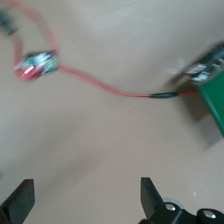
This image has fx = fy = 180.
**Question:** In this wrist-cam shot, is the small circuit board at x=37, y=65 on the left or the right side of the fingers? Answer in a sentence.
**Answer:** Relative to the gripper, the small circuit board at x=37, y=65 is on the left.

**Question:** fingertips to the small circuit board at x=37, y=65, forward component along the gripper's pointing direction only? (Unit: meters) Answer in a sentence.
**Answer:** The forward offset of the small circuit board at x=37, y=65 from the gripper's fingertips along the gripper's axis is 0.163m.

